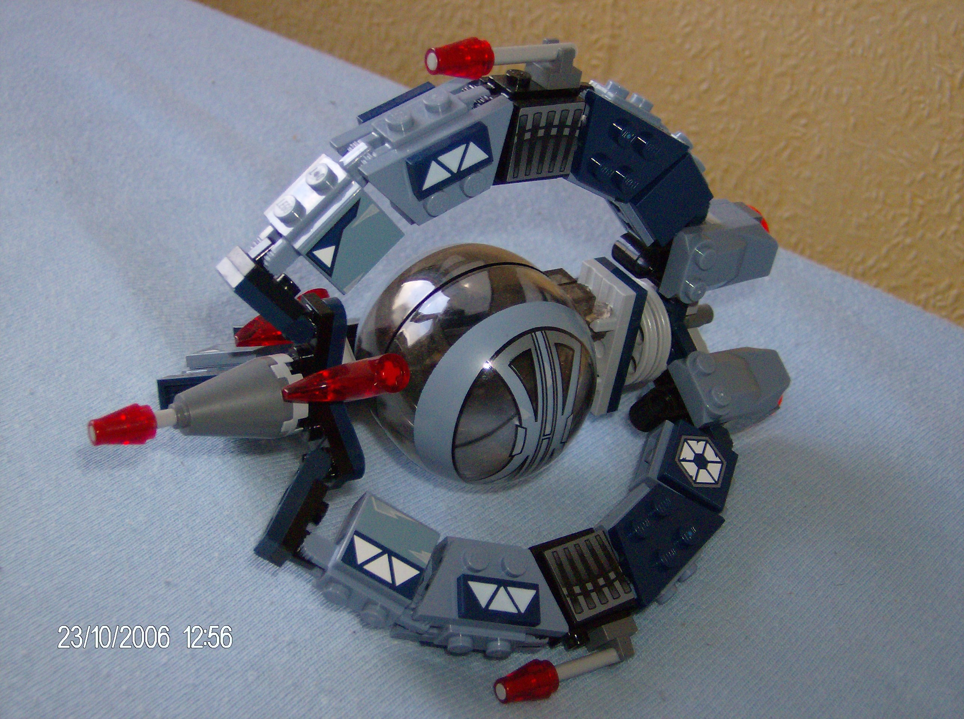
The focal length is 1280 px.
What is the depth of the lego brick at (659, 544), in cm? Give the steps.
Edge pixels: (721, 516), (639, 605)
True size ≈ 2.5 cm
Size in the image = sqrt((721 - 639)^2 + (605 - 516)^2) = 121 px
Depth = focal length * true size / size in the image = 1280 * 2.5 / 121 = 26.4 cm
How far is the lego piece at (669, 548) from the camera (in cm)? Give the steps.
Edge pixels: (720, 515), (639, 604)
True size ≈ 2.5 cm
Size in the image = sqrt((720 - 639)^2 + (604 - 515)^2) = 120 px
Depth = focal length * true size / size in the image = 1280 * 2.5 / 120 = 26.7 cm
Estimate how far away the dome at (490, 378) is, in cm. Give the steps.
Edge pixels: (356, 351), (595, 352)
True size ≈ 5.0 cm
Size in the image = sqrt((595 - 356)^2 + (352 - 351)^2) = 239 px
Depth = focal length * true size / size in the image = 1280 * 5.0 / 239 = 26.8 cm
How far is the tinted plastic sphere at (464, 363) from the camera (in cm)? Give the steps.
Edge pixels: (356, 351), (595, 351)
True size ≈ 5.0 cm
Size in the image = 595 - 356 = 239 px
Depth = focal length * true size / size in the image = 1280 * 5.0 / 239 = 26.8 cm
